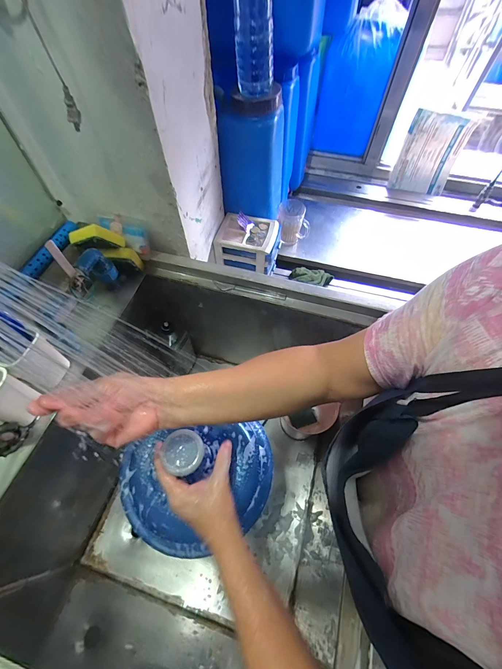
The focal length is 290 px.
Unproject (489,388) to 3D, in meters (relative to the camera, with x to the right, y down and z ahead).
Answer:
(0.166, 0.037, 0.198)

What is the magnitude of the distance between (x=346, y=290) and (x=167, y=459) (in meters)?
0.755

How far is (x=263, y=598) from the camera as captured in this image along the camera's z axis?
1.024ft

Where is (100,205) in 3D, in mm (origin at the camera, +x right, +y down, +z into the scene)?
(-323, -276, 611)

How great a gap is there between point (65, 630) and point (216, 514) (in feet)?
1.845

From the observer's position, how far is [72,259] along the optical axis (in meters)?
0.614

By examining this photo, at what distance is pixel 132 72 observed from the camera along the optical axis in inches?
15.34

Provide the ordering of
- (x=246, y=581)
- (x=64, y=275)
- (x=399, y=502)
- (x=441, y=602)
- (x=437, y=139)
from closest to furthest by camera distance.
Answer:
(x=441, y=602) < (x=399, y=502) < (x=246, y=581) < (x=64, y=275) < (x=437, y=139)

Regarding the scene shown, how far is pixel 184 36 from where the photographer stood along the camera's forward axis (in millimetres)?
456

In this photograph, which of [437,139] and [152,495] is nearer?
[152,495]

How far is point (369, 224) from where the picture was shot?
115.8cm

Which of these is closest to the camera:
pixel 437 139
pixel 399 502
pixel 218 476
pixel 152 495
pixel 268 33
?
pixel 399 502

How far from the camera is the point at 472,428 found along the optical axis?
0.205 m

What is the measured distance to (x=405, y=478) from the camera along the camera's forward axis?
260 millimetres

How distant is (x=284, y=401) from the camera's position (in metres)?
0.347

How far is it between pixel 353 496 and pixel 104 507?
73.7 cm

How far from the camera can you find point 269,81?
63.1 centimetres

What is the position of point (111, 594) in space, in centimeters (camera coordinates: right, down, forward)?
(-32.6, 60.7, 66.7)

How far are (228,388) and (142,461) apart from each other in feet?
0.786

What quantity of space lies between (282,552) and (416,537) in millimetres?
636

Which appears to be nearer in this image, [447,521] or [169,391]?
[447,521]

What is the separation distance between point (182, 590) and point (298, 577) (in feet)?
0.907

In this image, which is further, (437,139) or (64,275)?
(437,139)
